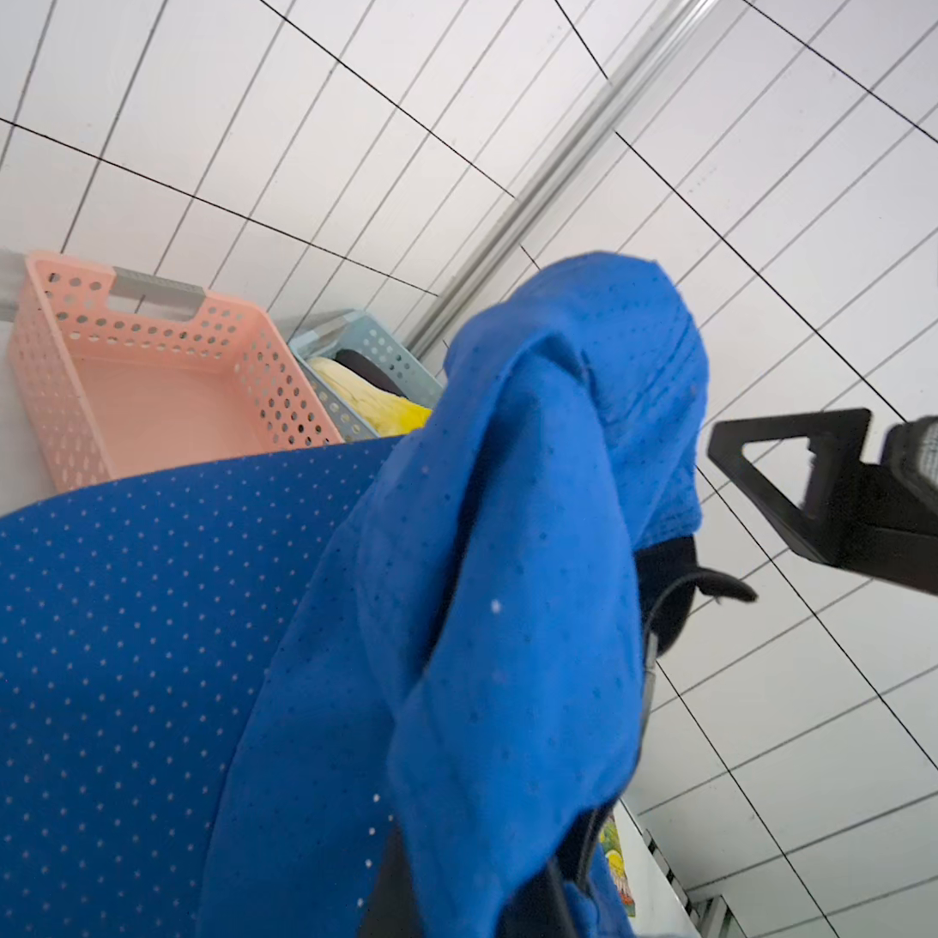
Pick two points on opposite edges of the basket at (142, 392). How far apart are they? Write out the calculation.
Actual size ≈ 21.0 cm
Edges: (16, 377), (278, 332)
Apparent size = √((278 - 16)² + (377 - 332)²) = 266 px
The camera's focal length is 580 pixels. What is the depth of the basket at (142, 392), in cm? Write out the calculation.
Distance = focal length × actual size / apparent size = 580 × 21.0 / 266 = 45.8 cm
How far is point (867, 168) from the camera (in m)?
0.54
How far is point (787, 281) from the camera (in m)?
0.58
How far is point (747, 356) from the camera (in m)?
0.59
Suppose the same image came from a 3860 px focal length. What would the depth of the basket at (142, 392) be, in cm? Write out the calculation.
Distance = focal length × actual size / apparent size = 3860 × 21.0 / 266 = 304.7 cm
